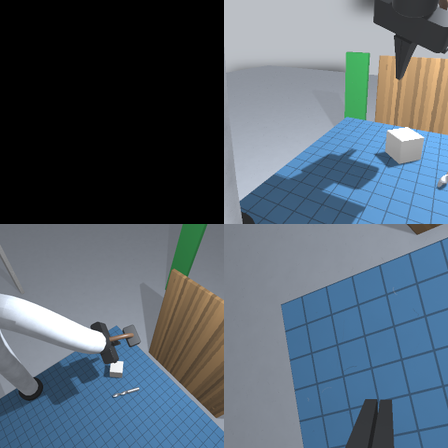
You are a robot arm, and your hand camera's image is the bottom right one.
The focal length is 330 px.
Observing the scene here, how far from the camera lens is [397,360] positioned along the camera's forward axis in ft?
0.890

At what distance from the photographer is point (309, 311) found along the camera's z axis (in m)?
0.328

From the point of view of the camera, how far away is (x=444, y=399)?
0.246 m

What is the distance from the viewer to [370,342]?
0.942ft
